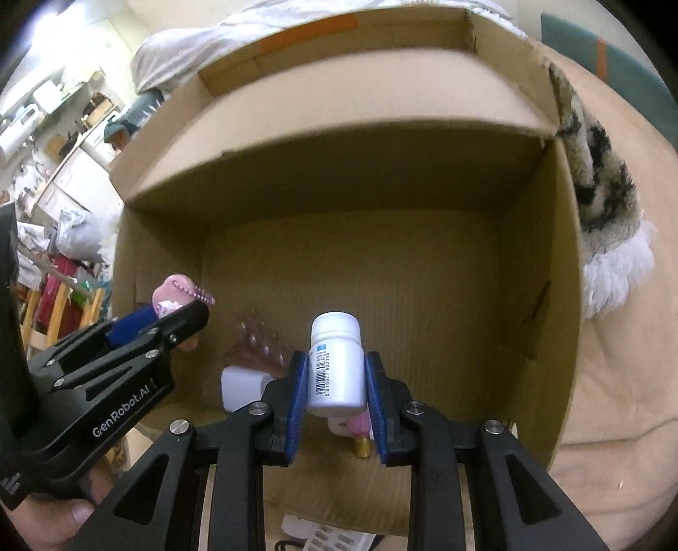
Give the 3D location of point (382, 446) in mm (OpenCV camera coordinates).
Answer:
(13, 44, 65)

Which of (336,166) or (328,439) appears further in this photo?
(328,439)

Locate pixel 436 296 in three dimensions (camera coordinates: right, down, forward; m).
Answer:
(0.070, 0.002, 0.177)

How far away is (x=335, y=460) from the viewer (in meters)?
0.148

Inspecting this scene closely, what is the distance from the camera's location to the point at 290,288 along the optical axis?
212mm

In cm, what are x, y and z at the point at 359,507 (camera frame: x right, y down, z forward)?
(1.2, 11.2, 10.3)

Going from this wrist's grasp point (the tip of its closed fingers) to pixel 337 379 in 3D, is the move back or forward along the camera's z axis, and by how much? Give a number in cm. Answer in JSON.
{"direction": "back", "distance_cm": 2.8}

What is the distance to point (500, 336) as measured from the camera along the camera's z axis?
159 mm

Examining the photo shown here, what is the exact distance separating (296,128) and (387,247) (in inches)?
4.41

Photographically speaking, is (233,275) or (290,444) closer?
(290,444)

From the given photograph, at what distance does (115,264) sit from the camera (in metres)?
0.148

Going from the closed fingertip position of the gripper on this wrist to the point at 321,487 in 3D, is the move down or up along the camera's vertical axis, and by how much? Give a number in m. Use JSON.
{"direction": "down", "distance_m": 0.075}

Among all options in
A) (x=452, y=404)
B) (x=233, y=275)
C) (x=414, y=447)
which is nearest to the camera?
(x=414, y=447)

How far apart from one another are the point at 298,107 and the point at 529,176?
12.9cm

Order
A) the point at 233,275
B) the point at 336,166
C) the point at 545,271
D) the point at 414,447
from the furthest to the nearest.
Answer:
the point at 233,275, the point at 336,166, the point at 545,271, the point at 414,447

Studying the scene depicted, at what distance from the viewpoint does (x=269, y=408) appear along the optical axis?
0.075 meters

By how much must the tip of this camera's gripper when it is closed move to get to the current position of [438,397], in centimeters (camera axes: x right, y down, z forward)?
(7.2, 3.9, 4.1)

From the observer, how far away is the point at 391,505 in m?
0.102

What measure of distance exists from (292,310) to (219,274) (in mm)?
89

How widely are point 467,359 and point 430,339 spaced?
3.2 centimetres

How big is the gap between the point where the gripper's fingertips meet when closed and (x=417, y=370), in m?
0.076

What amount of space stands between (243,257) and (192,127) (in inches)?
5.26

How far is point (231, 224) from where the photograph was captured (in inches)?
9.07

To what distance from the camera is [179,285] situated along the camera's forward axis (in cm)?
14.8

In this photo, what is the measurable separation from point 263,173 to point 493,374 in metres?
0.202

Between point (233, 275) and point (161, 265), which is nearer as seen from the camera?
point (161, 265)

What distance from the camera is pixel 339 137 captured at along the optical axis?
0.321ft
